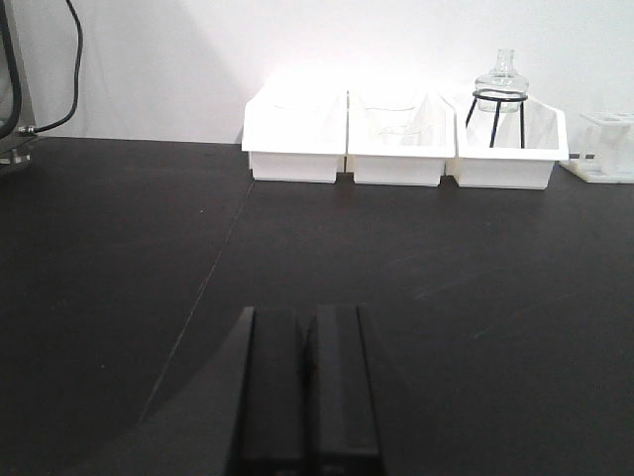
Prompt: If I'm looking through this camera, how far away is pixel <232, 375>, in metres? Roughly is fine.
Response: 0.09 metres

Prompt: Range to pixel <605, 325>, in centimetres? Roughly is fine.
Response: 43 centimetres

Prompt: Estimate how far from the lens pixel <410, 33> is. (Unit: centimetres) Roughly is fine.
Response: 84 centimetres

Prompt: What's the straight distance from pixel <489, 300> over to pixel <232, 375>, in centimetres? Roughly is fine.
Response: 42 centimetres

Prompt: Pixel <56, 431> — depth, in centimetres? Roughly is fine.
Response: 32 centimetres

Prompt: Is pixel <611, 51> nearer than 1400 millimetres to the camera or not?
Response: yes

